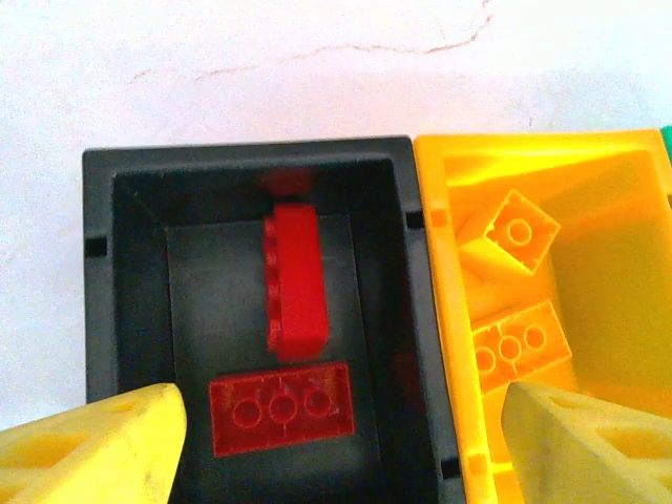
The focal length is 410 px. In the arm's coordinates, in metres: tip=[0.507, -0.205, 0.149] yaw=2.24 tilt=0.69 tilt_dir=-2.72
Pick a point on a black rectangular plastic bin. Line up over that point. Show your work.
Black rectangular plastic bin: at (100, 315)
Going straight down, the gripper lands at: (300, 374)
Gap right in the image ≈ -0.070 m
Gap up in the image ≈ 0.022 m
Image right, in the arm's axes = (cos(yaw), sin(yaw)) = (cos(2.24), sin(2.24)) = (-0.620, 0.784)
Image up, in the arm's axes = (-sin(yaw), cos(yaw)) = (-0.784, -0.620)
Move = gap right · image right + gap up · image up = -0.070 · (-0.620, 0.784) + 0.022 · (-0.784, -0.620) = (0.026, -0.069) m
Target = tip + move = (0.507, -0.205) + (0.026, -0.069) = (0.533, -0.274) m
Length of the move = √(0.026² + (-0.069)²) = 0.074 m
Already lined up (within 0.02 m)? 0.074 ≥ 0.02, so no
